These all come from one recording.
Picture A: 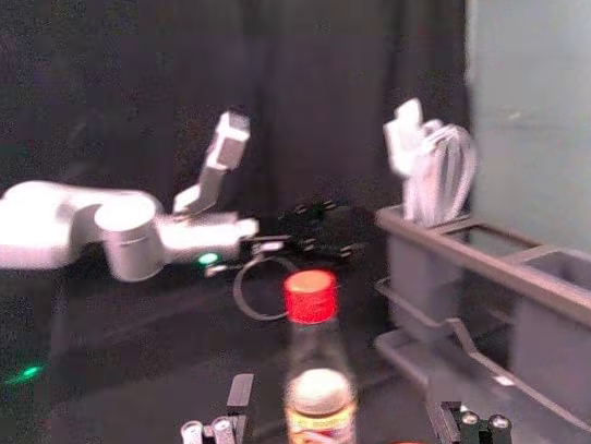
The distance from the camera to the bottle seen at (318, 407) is 260 mm.
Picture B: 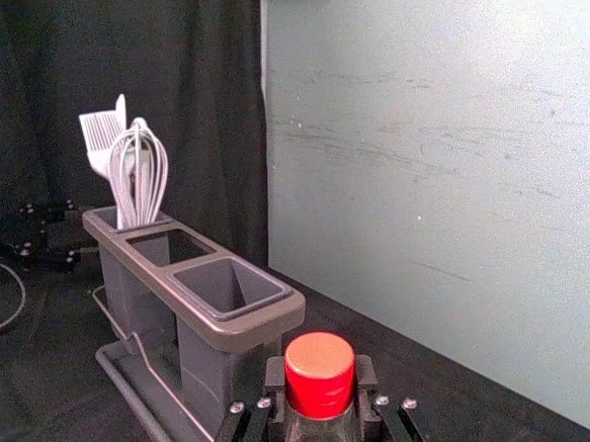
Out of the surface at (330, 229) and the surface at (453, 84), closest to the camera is the surface at (453, 84).
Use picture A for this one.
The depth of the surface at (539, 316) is 275 mm.
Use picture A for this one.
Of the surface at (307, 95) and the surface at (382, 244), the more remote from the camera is the surface at (307, 95).
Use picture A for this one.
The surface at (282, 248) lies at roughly 513 mm from the camera.
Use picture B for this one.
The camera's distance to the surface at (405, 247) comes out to 800 mm.
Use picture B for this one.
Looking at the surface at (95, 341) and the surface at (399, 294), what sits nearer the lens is the surface at (95, 341).
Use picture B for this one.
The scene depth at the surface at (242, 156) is 995 mm.
